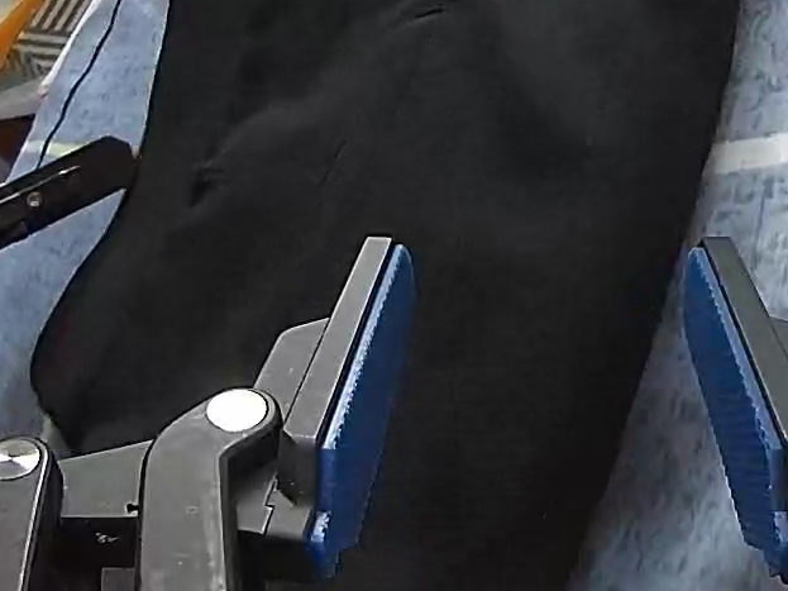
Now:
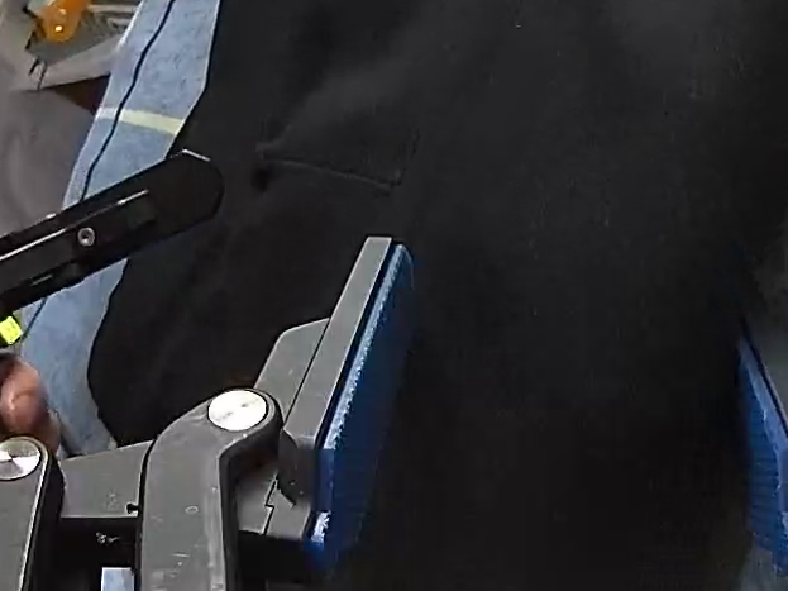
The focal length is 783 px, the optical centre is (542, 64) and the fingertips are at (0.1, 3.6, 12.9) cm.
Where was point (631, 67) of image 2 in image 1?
[528, 105]
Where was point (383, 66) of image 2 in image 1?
[311, 98]
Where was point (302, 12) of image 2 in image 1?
[235, 51]
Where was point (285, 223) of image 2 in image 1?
[217, 226]
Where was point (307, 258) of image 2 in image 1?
[237, 254]
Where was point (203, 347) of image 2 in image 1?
[140, 331]
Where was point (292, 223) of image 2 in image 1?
[224, 225]
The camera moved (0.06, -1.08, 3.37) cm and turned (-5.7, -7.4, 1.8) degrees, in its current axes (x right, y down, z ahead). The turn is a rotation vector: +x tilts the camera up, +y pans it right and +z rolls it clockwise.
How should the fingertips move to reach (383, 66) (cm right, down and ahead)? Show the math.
Same point in image 1: (311, 98)
Lens distortion: small
Corrected for the turn = (311, 98) rotated by (5.7, 7.4, -1.8) degrees = (417, 26)
Parallax in y = 26 − 66 = -40 px
Pixels from centre = 26 − 64 = -38 px
Depth = (focal length × move down − pixels from centre × move ahead) / parallax = (783 × (-1.08) − (-38) × 3.37) / (-40) = (-845.64 − (-128.06)) / (-40) = -717.58 / (-40) = 17.9 cm
Right of the camera = (x − centre x) × depth / focal length = (383 − 542) × 17.9 / 783 = -3.6 cm
Down from the camera = (y − centre y) × depth / focal length = (66 − 64) × 17.9 / 783 = 0.0 cm
Offset = (right, down, depth) − fingertips = (-3.6, 0.0, 17.9) − (0.1, 3.6, 12.9) = (-3.7, -3.6, 5.0) cm
Is that point where the fingertips would close? no
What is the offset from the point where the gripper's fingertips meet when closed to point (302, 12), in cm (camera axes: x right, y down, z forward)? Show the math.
Same point in image 1: (235, 51)
Lens distortion: too large to triangulate
Depth by eye ≈ 21.2 cm
Right of the camera ≈ -6.7 cm
Down from the camera ≈ -1.5 cm
Offset = (right, down, depth) − fingertips = (-6.7, -1.5, 21.2) − (0.1, 3.6, 12.9) = (-6.8, -5.1, 8.3) cm
Is that point where the fingertips would close? no
